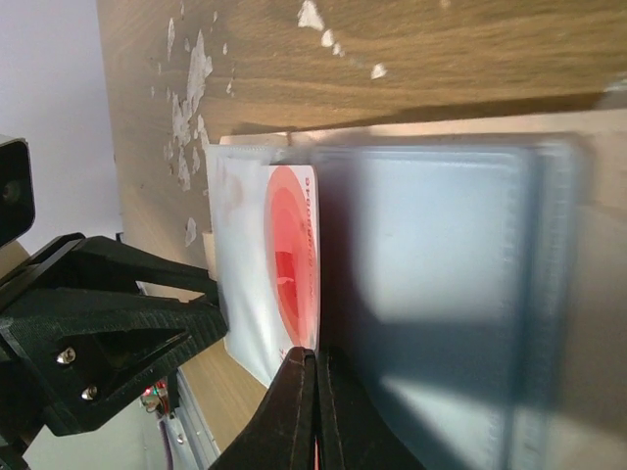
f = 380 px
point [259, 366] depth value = 5.7 in
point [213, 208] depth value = 6.2 in
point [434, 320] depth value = 3.1 in
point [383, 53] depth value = 3.4 in
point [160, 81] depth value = 10.6 in
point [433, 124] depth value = 3.0 in
